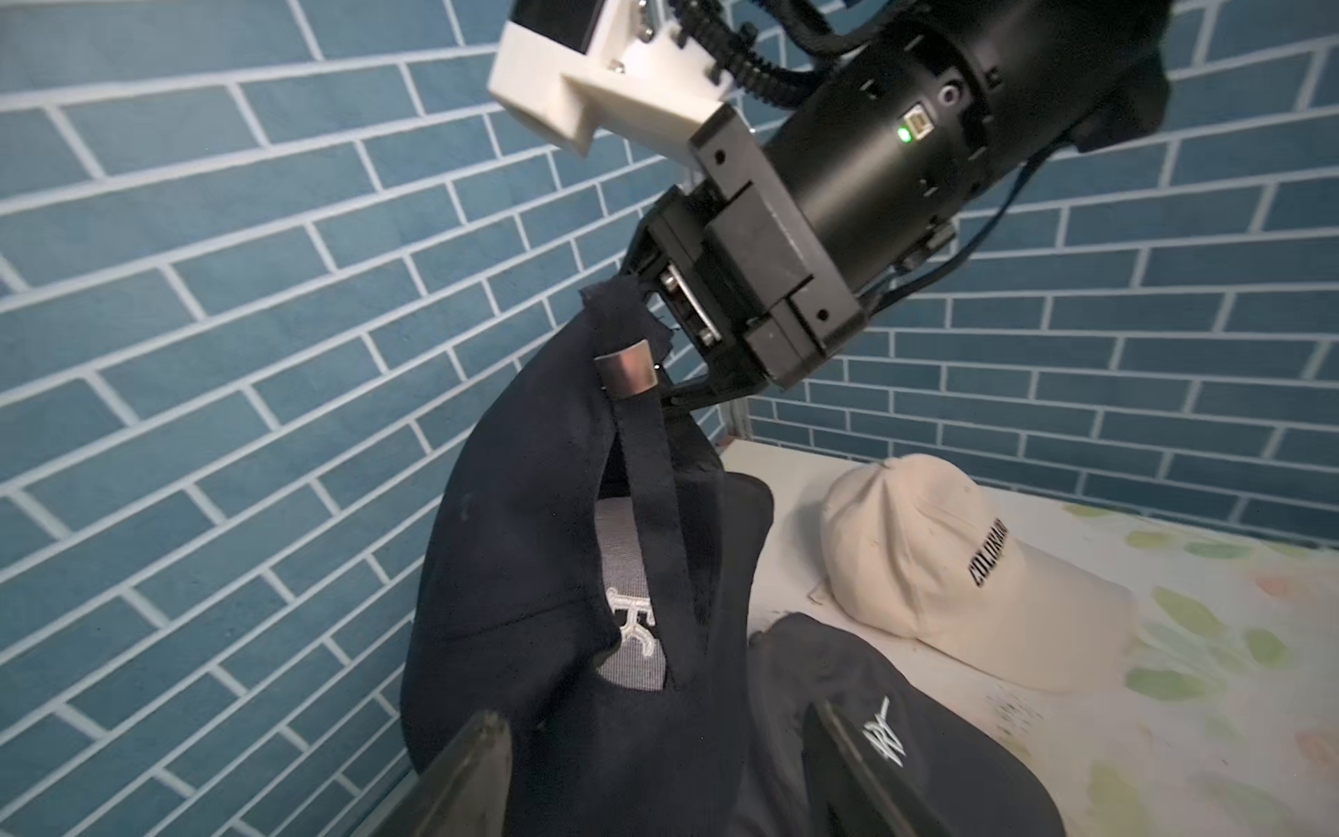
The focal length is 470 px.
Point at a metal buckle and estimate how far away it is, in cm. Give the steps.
Position in the image: (628, 370)
Edges: (601, 380), (653, 362)
Apparent size = √((653 − 601)² + (380 − 362)²) = 55 px
Actual size ≈ 1.7 cm
Distance = focal length × actual size ÷ apparent size = 470 × 1.7 ÷ 55 = 14.5 cm
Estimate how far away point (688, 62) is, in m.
0.154
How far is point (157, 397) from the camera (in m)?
0.320
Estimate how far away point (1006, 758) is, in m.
0.360
